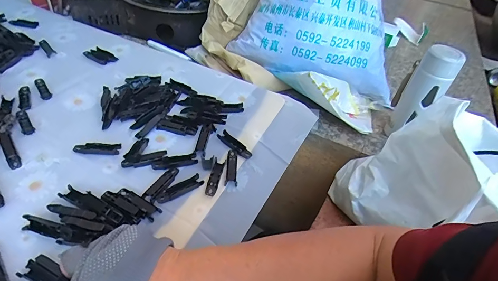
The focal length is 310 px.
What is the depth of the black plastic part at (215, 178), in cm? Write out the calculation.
Edges: (219, 163), (208, 196)
True span: about 5.0 cm
Span in pixels = sqrt((219 - 208)^2 + (196 - 163)^2) = 35 px
Distance from the camera = focal length * true span / span in pixels = 310 * 5.0 / 35 = 44.3 cm
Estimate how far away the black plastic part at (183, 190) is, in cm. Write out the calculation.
Edges: (157, 202), (202, 180)
True span: about 6.8 cm
Span in pixels = sqrt((202 - 157)^2 + (202 - 180)^2) = 50 px
Distance from the camera = focal length * true span / span in pixels = 310 * 6.8 / 50 = 42.2 cm
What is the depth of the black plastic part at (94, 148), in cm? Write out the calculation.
Edges: (73, 148), (119, 149)
True span: about 6.9 cm
Span in pixels = sqrt((119 - 73)^2 + (149 - 148)^2) = 46 px
Distance from the camera = focal length * true span / span in pixels = 310 * 6.9 / 46 = 46.5 cm
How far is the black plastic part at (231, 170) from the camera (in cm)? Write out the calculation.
Edges: (229, 150), (226, 184)
True span: about 5.1 cm
Span in pixels = sqrt((229 - 226)^2 + (184 - 150)^2) = 34 px
Distance from the camera = focal length * true span / span in pixels = 310 * 5.1 / 34 = 46.5 cm
